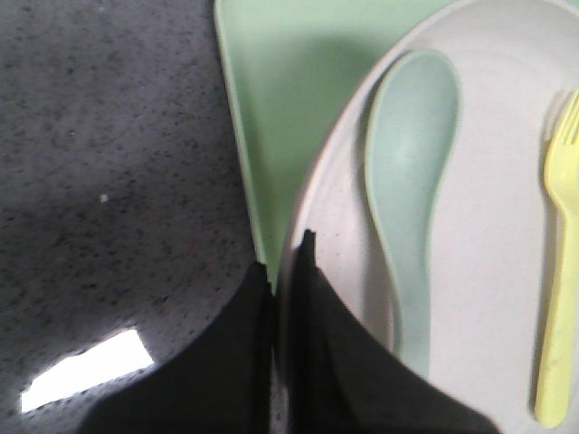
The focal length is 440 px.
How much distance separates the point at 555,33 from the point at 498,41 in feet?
0.078

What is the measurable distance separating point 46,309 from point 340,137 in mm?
150

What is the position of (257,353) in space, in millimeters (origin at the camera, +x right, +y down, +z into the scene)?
(-6, 29, 83)

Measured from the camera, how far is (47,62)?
8.18 inches

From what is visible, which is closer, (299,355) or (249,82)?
(299,355)

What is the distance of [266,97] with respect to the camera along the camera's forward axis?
0.259m

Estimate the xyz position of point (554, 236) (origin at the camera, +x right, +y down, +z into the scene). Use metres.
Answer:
(0.126, 0.019, 0.213)

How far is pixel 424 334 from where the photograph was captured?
0.179 meters

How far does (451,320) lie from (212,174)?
13.8 centimetres

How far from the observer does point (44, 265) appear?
19.7 cm

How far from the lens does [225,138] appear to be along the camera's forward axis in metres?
0.246

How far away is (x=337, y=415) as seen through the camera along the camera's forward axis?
0.065 m

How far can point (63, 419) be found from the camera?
193mm

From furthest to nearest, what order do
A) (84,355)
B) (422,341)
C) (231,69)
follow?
1. (231,69)
2. (84,355)
3. (422,341)

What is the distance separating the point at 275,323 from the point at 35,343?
0.437ft

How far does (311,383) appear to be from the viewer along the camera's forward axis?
7.8 cm

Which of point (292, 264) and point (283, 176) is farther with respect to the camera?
point (283, 176)

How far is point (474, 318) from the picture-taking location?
0.194 meters

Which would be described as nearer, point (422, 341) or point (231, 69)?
point (422, 341)

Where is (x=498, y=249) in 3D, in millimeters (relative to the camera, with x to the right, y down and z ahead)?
(92, 23, 198)

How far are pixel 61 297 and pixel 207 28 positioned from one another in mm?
158

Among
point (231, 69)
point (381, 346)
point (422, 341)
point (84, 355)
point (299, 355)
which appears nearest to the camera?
point (381, 346)
